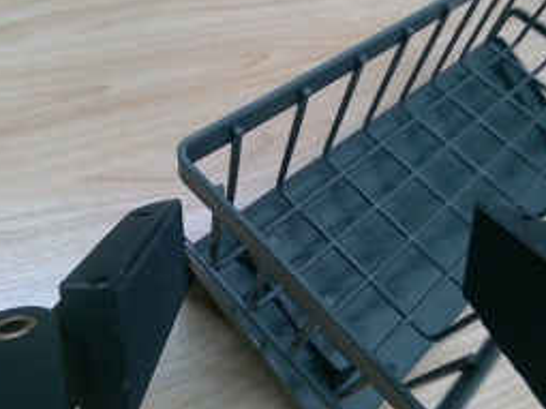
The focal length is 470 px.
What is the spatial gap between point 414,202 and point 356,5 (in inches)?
6.90

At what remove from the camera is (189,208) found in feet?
0.76

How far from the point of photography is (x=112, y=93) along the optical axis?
10.26 inches

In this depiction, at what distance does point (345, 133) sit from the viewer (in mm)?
271

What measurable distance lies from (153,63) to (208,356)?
174 mm

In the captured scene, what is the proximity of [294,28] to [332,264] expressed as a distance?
177 mm

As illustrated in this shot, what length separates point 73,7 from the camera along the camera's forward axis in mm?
290

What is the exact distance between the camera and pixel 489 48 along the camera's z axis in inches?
12.11

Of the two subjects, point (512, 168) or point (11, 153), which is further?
point (512, 168)

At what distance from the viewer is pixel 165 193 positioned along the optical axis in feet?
0.77

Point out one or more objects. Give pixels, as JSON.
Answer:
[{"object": "dark grey wire basket", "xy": [427, 195]}]

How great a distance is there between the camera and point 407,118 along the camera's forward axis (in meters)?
0.27

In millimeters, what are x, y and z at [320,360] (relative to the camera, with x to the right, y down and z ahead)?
(19, 64, 190)

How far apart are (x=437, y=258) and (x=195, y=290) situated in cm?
11.8

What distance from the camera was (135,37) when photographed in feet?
0.94

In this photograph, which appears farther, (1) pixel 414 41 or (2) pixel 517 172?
(1) pixel 414 41

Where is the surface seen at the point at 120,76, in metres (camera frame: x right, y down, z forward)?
(-0.087, -0.074, 0.268)

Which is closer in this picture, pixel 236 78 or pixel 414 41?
pixel 236 78
